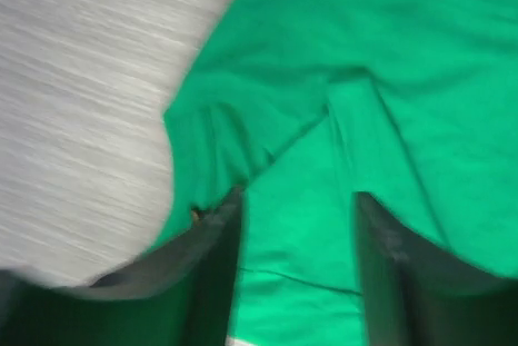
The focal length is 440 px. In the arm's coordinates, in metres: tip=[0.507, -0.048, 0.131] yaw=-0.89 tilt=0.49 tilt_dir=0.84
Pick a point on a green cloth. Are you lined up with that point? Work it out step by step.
Green cloth: at (446, 50)
Spot straight below the gripper: (320, 99)
Gap right in the picture ≈ 0.067 m
Gap up in the picture ≈ 0.030 m
Picture right, in the arm's axes = (cos(yaw), sin(yaw)) = (cos(-0.89), sin(-0.89)) = (0.629, -0.777)
Picture up, in the arm's axes = (-sin(yaw), cos(yaw)) = (0.777, 0.629)
Move = gap right · picture right + gap up · picture up = 0.067 · (0.629, -0.777) + 0.030 · (0.777, 0.629) = (0.065, -0.033) m
New position = tip + move = (0.507, -0.048) + (0.065, -0.033) = (0.572, -0.081) m
Length of the move = √(0.065² + (-0.033)²) = 0.073 m
Lined up (within 0.02 m)? 0.073 ≥ 0.02, so no
